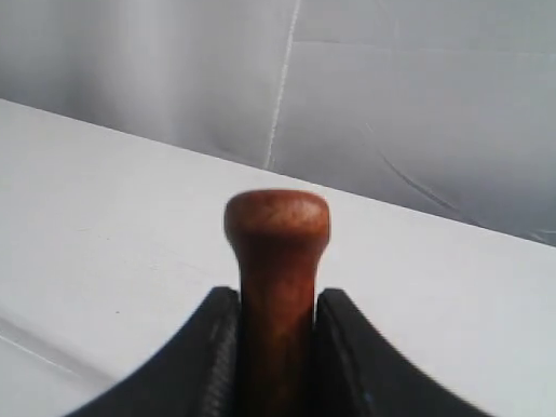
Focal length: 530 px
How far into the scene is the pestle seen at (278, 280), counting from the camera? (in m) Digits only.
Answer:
0.11
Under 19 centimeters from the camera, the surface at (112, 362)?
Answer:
no
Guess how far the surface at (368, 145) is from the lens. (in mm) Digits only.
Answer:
673
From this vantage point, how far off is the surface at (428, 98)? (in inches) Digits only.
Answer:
25
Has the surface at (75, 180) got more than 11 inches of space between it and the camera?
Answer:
yes
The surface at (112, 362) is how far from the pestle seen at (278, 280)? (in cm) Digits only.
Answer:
26
